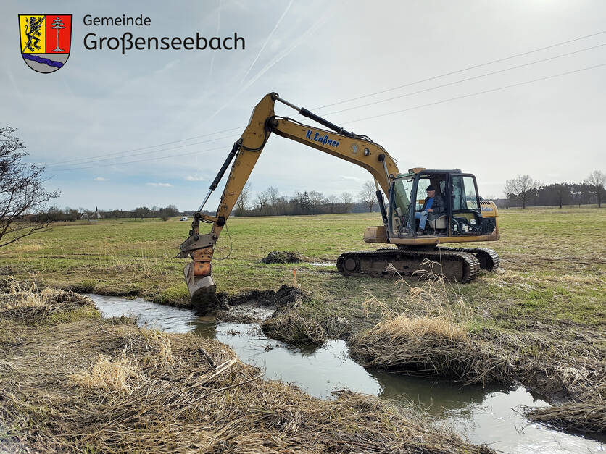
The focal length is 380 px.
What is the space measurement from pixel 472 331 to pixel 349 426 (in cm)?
324

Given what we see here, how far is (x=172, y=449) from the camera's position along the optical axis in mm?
3068

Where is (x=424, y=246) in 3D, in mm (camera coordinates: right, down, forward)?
(3688, 595, 11664)

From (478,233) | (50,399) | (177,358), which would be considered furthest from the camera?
(478,233)

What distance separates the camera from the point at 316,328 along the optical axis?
679 centimetres

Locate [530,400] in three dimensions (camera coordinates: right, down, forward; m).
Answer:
(2.65, 2.01, 4.46)

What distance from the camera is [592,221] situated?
3356 cm

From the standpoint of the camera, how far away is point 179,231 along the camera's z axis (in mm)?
41156

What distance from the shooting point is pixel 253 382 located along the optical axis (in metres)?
4.38

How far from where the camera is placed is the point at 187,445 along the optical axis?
3.10m

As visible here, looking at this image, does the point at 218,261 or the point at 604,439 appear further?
the point at 218,261

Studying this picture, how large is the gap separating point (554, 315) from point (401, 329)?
3281mm

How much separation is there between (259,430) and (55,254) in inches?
891

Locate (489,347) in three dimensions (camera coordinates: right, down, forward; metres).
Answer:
(2.56, 1.65, 5.27)

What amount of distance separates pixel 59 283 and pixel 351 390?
11.2m

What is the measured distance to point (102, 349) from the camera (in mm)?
5270

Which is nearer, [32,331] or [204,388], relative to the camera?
[204,388]

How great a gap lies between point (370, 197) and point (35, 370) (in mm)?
69872

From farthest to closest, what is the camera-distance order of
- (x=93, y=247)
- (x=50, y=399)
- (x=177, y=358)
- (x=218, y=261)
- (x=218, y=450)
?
(x=93, y=247)
(x=218, y=261)
(x=177, y=358)
(x=50, y=399)
(x=218, y=450)

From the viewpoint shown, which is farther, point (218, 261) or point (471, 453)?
point (218, 261)

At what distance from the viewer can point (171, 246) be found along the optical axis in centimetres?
2561

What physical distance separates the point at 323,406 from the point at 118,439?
6.18ft

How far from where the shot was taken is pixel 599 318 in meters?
6.61
